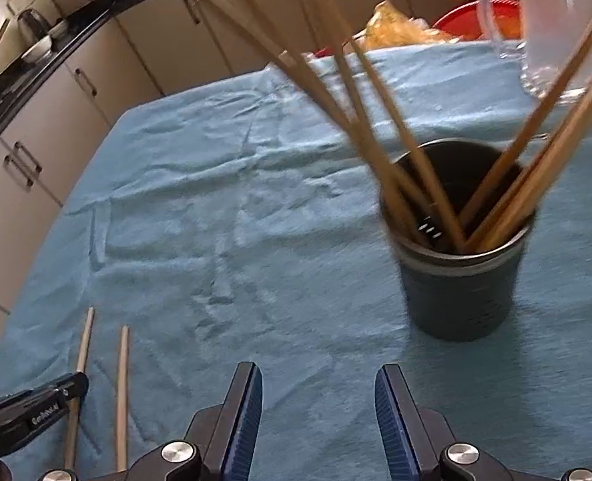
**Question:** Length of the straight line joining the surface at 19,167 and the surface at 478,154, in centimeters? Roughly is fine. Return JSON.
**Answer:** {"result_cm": 123}

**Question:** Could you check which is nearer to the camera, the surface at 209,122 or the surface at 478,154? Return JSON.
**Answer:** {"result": "surface at 478,154"}

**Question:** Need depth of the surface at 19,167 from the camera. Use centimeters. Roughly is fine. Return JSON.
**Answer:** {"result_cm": 100}

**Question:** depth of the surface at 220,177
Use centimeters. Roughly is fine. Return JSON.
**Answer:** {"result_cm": 42}

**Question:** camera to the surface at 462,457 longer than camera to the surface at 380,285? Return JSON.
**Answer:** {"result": false}

